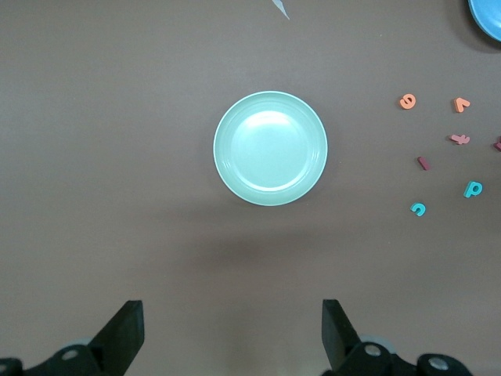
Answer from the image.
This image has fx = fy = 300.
how much do we translate the arm in the plane at right angles to the fingers to target the green plate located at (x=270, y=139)
Use centimetres.
right by 4.1 cm; up by 12.2 cm
How far ahead of your fingertips is the green plate, counting only the way the gripper faces? Use centimetres.
38.7 cm
